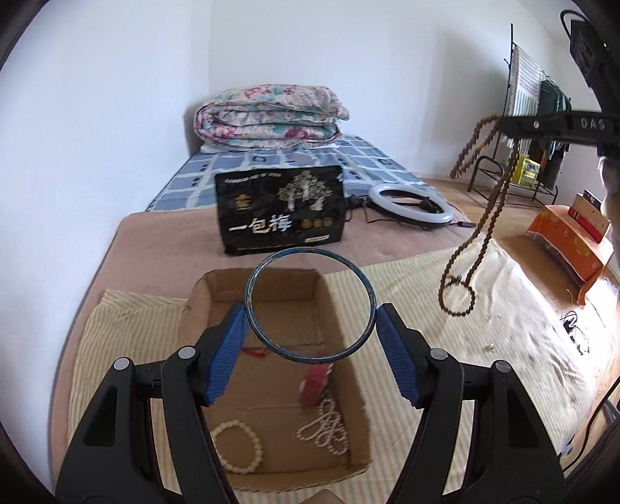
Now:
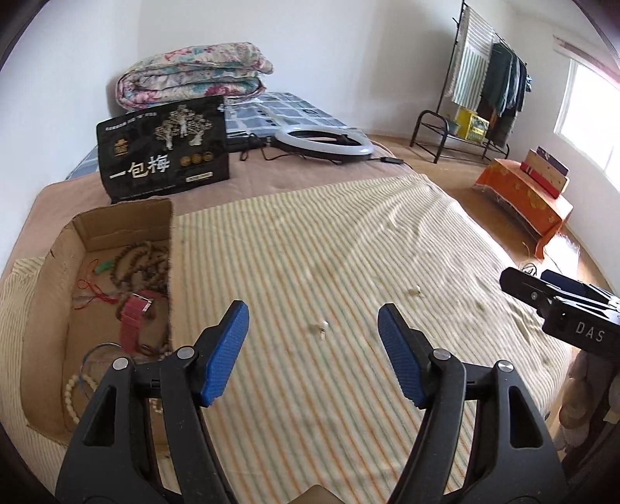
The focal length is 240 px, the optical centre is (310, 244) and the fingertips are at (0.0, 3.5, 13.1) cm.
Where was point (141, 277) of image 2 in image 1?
[286, 334]
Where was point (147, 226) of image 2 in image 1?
[287, 289]
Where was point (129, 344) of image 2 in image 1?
[312, 399]
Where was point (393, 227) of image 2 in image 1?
[474, 294]
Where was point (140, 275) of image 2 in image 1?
[285, 332]
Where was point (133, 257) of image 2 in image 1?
[273, 315]
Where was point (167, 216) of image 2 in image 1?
[311, 284]
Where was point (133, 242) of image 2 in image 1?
[263, 299]
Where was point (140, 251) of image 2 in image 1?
[278, 309]
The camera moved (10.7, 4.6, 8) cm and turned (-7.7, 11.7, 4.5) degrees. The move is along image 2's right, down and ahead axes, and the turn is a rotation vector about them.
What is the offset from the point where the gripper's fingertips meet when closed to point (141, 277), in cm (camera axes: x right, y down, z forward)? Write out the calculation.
In image 1: (286, 334)
Lens distortion: too large to triangulate
Depth: about 21.7 cm
Right of the camera: about -19.0 cm
Down from the camera: about 3.7 cm
Offset = (right, down, depth) - fingertips = (-19.0, 3.7, 21.7) - (0.0, 3.5, 13.1) = (-19.0, 0.2, 8.6) cm
Would closing now pinch that exact spot? no
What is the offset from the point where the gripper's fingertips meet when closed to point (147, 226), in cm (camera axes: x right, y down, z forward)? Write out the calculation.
In image 1: (287, 289)
Lens distortion: too large to triangulate
Depth: about 24.5 cm
Right of the camera: about -20.2 cm
Down from the camera: about -2.3 cm
Offset = (right, down, depth) - fingertips = (-20.2, -2.3, 24.5) - (0.0, 3.5, 13.1) = (-20.2, -5.8, 11.4) cm
Would closing now pinch that exact spot? no
